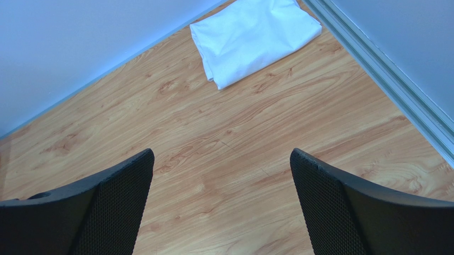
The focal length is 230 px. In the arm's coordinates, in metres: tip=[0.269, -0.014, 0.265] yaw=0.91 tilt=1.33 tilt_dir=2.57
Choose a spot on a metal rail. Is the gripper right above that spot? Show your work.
Metal rail: at (383, 79)
Where the gripper would land: (278, 199)
Offset right in the picture ≈ 0.197 m
Offset up in the picture ≈ 0.190 m
Picture right, in the arm's axes = (cos(yaw), sin(yaw)) = (cos(0.91), sin(0.91)) = (0.614, 0.790)
Picture up, in the arm's axes = (-sin(yaw), cos(yaw)) = (-0.790, 0.614)
Move = offset right × picture right + offset up × picture up = 0.197 × (0.614, 0.790) + 0.190 × (-0.790, 0.614) = (-0.029, 0.272) m
New position = tip + move = (0.269, -0.014) + (-0.029, 0.272) = (0.240, 0.258) m
Distance to move = √((-0.029)² + 0.272²) = 0.274 m
Lined up (within 0.02 m)? 0.274 ≥ 0.02, so no
